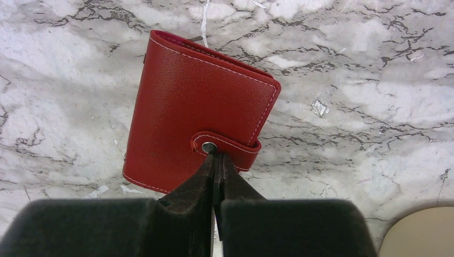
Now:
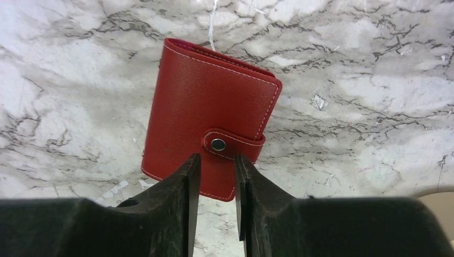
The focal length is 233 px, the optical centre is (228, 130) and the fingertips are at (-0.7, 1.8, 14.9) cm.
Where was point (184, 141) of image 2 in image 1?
[172, 144]
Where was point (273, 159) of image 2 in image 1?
[267, 167]
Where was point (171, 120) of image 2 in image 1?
[156, 121]
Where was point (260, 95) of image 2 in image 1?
[256, 97]
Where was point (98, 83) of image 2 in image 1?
[75, 78]
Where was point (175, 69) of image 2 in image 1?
[163, 66]
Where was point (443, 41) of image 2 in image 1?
out of view
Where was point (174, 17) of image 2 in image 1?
[162, 7]
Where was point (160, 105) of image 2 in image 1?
[144, 105]
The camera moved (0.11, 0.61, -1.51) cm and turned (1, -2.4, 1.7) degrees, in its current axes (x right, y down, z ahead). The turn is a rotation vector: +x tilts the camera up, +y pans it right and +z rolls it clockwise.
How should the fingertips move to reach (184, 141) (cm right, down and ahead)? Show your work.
In image 1: (172, 144)
Lens distortion: small
With the camera's turn undone = (172, 144) rotated by (-1, 2.4, -1.7) degrees = (183, 149)
Shift in y = 149 − 141 = 8 px, too small to triangulate
Estimated depth ≈ 15.8 cm
Right of the camera = (x − centre x) × depth / focal length = (184 − 228) × 15.8 / 233 = -3.0 cm
Down from the camera = (y − centre y) × depth / focal length = (141 − 130) × 15.8 / 233 = 0.7 cm
Offset = (right, down, depth) − fingertips = (-3.0, 0.7, 15.8) − (-0.7, 1.8, 14.9) = (-2.3, -1.1, 0.9) cm
Between the fingers? maybe
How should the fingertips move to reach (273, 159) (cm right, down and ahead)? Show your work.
In image 1: (267, 167)
Lens distortion: small
With the camera's turn undone = (267, 167) rotated by (-1, 2.4, -1.7) degrees = (278, 170)
Shift in y = 170 − 159 = 11 px
Pixels from centre = 170 − 130 = 40 px
Depth = (focal length × move down − pixels from centre × move ahead) / shift = (233 × 0.61 − 40 × (-1.51)) / 11 = (142.13 − (-60.4)) / 11 = 202.53 / 11 = 18.4 cm
Right of the camera = (x − centre x) × depth / focal length = (273 − 228) × 18.4 / 233 = 3.6 cm
Down from the camera = (y − centre y) × depth / focal length = (159 − 130) × 18.4 / 233 = 2.3 cm
Offset = (right, down, depth) − fingertips = (3.6, 2.3, 18.4) − (-0.7, 1.8, 14.9) = (4.3, 0.5, 3.5) cm
Between the fingers? no
